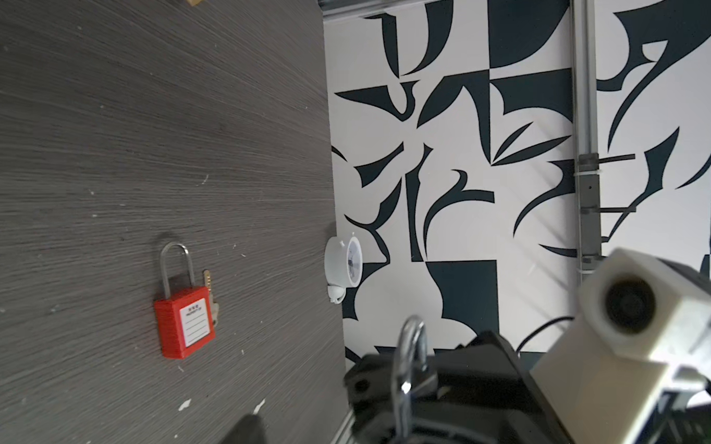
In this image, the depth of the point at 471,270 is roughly 65 cm.
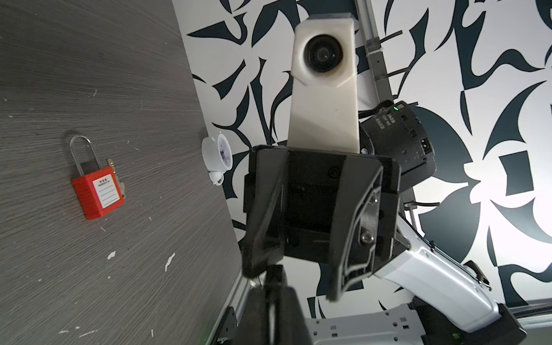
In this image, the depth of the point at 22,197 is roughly 23 cm.
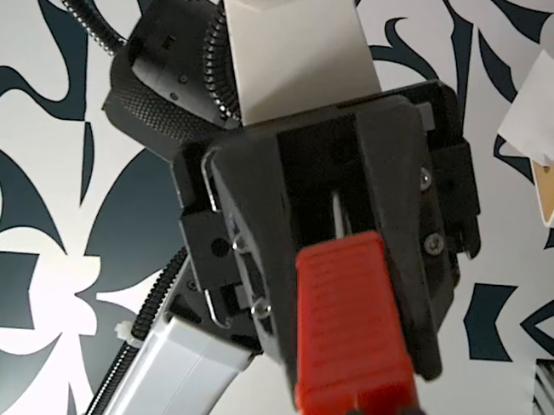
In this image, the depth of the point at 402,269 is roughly 13 cm.
